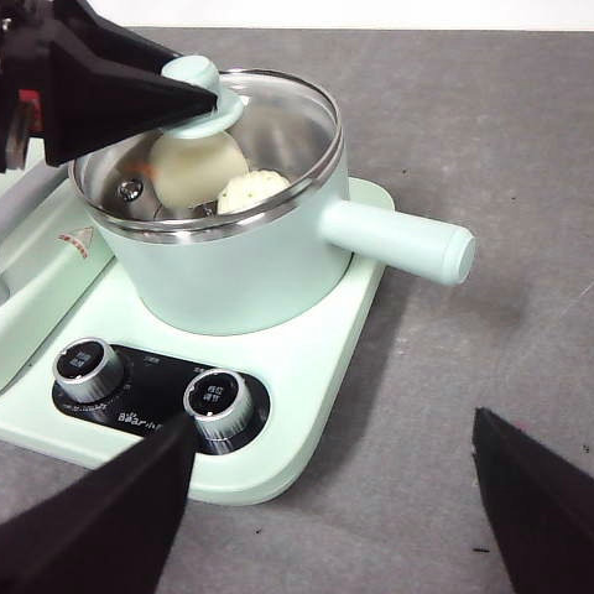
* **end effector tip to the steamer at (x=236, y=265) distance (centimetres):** 18.7
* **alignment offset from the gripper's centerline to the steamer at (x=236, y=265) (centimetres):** left: 5.1, then down: 2.1
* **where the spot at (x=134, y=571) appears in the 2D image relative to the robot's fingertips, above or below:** below
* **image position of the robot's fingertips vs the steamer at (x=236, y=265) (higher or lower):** lower
